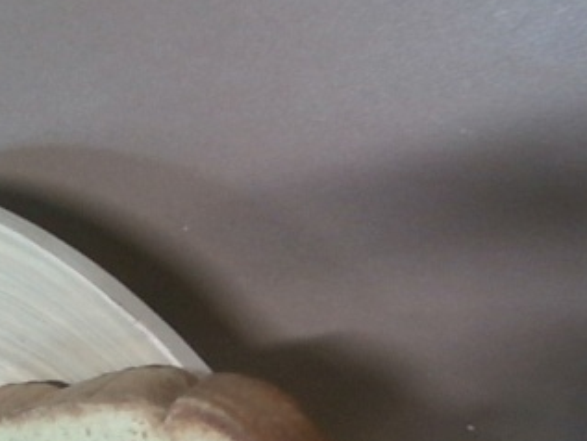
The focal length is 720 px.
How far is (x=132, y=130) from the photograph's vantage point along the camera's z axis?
224 millimetres

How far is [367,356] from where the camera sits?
0.206 metres

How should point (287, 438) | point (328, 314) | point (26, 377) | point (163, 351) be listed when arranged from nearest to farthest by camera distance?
point (287, 438), point (163, 351), point (328, 314), point (26, 377)

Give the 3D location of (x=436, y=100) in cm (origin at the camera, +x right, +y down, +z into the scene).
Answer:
(3.7, -3.1, 18.7)

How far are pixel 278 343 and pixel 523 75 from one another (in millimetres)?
103

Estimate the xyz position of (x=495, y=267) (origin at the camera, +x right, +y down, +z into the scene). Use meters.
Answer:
(0.054, 0.013, 0.187)

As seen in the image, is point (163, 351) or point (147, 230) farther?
point (147, 230)

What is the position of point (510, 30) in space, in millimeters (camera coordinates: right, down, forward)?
(53, -46, 177)

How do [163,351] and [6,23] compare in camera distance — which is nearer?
[163,351]

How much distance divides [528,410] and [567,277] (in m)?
0.039

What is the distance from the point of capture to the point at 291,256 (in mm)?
210

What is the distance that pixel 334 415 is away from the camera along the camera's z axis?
0.214 metres

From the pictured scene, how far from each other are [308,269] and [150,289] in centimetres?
5.5

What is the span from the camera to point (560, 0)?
171mm

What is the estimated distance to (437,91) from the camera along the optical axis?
0.186 m

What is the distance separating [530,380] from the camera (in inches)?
7.42

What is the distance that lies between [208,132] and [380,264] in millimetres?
63

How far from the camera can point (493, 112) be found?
0.181 m

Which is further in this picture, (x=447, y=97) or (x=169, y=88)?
(x=169, y=88)

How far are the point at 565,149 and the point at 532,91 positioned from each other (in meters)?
0.016

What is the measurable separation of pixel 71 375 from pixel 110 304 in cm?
4.9

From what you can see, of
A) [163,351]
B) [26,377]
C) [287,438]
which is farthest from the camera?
[26,377]

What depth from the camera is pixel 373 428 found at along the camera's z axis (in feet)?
0.687
